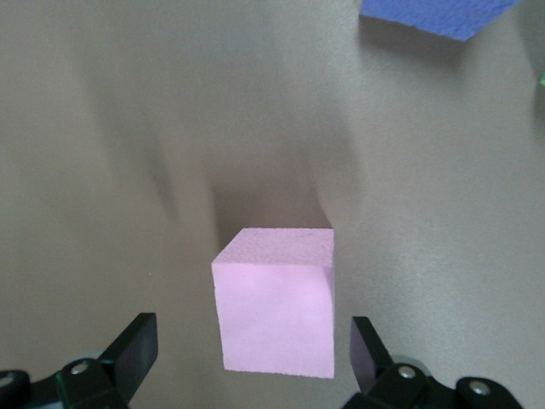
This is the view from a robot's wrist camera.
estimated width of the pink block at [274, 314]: 6 cm
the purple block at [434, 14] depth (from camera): 16 cm
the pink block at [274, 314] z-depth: 16 cm
